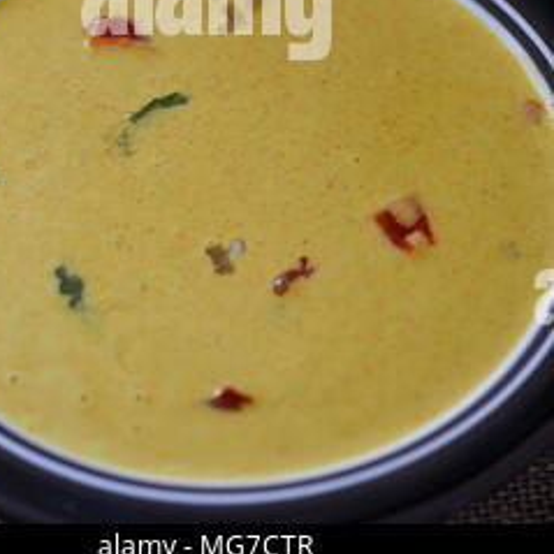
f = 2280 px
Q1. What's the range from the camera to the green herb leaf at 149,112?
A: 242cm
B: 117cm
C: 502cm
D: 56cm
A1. D

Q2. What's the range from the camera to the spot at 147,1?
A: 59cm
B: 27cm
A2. A

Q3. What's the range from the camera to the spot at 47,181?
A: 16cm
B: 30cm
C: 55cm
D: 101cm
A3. C

